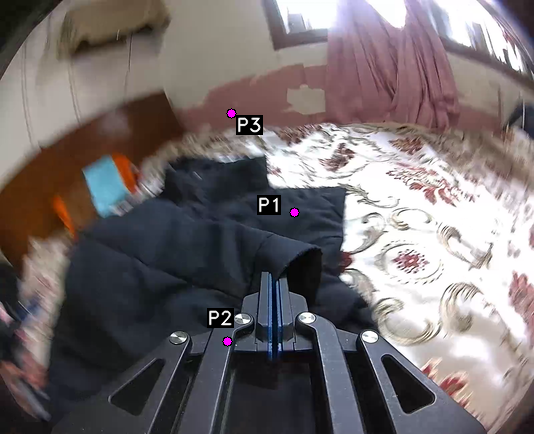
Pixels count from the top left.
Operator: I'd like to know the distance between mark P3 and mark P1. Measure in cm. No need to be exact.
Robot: 115 cm
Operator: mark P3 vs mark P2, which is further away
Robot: mark P3
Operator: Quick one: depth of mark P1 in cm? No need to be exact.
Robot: 28 cm
